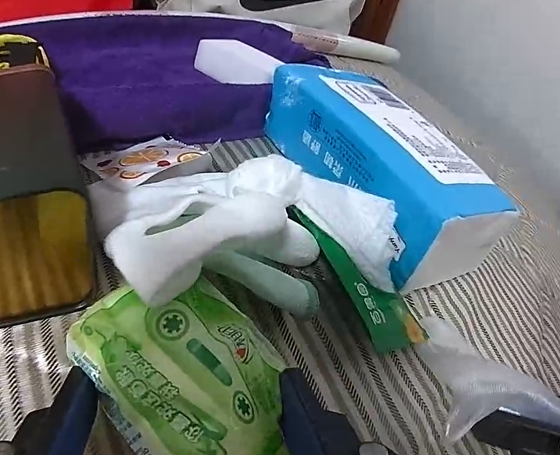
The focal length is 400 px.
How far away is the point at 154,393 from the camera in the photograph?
0.310 feet

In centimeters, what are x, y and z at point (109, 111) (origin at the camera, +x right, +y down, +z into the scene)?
(-9.6, -7.0, 20.8)

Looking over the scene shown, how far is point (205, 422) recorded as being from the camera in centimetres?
9.6

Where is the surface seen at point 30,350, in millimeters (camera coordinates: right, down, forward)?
(-92, 45, 120)

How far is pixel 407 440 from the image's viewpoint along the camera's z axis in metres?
0.14

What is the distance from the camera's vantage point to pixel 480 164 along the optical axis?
41.8cm

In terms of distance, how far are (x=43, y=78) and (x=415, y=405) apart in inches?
9.12

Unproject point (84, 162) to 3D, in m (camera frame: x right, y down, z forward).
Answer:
(-0.112, -0.041, 0.207)

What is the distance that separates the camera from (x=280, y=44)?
0.39 meters

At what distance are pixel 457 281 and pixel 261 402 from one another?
16.9cm

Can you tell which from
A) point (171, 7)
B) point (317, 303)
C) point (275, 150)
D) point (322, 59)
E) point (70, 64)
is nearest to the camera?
point (317, 303)

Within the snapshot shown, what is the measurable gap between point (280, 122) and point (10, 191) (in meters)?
0.19

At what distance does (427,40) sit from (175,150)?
65.8 cm

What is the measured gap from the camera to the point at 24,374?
0.11 meters

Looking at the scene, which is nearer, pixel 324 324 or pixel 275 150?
pixel 324 324

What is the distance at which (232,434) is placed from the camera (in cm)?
9.7

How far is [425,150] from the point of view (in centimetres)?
20.4

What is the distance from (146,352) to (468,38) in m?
0.73

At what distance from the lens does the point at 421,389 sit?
0.17m

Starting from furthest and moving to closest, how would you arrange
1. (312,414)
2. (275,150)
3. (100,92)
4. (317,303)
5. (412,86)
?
(412,86) → (275,150) → (100,92) → (317,303) → (312,414)

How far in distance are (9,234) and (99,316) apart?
0.04 meters

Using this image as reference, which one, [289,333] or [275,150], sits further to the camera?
[275,150]

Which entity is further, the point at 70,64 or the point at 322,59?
the point at 322,59
